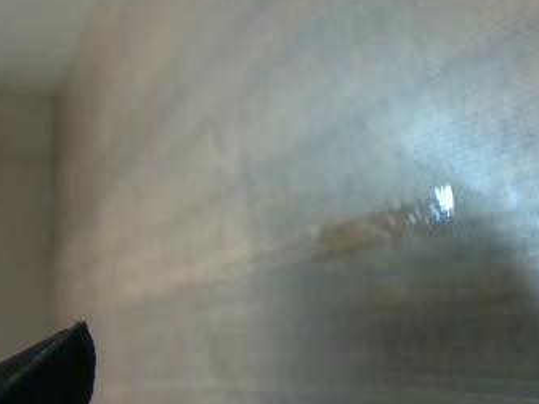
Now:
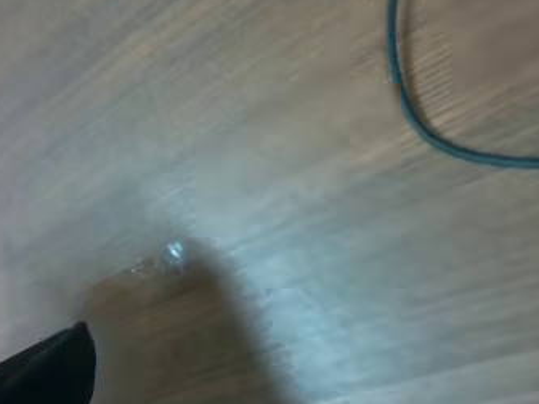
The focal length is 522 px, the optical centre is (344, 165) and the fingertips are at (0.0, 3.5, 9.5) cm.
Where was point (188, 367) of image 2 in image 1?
[460, 362]
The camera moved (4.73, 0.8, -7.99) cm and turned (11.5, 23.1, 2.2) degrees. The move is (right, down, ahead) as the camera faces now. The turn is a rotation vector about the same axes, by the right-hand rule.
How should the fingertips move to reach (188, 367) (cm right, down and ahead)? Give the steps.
Same point in image 1: (460, 362)
Lens distortion: small
With the camera's turn undone = (460, 362) rotated by (-11.5, -23.1, -2.2) degrees = (257, 490)
Shift in y = 490 - 367 = 123 px
Pixels from centre = 490 - 165 = 325 px
Depth = (focal length * move down - pixels from centre * move ahead) / shift = (522 * 0.8 - 325 * (-7.99)) / 123 = (417.6 - (-2596.75)) / 123 = 3014.35 / 123 = 24.5 cm
Right of the camera = (x - centre x) * depth / focal length = (188 - 344) * 24.5 / 522 = -7.3 cm
Down from the camera = (y - centre y) * depth / focal length = (367 - 165) * 24.5 / 522 = 9.5 cm
From the fingertips = (right, down, depth) - fingertips = (-7.3, 9.5, 24.5) - (0.0, 3.5, 9.5) = (-7.3, 6.0, 15.0) cm
Between the fingers? no
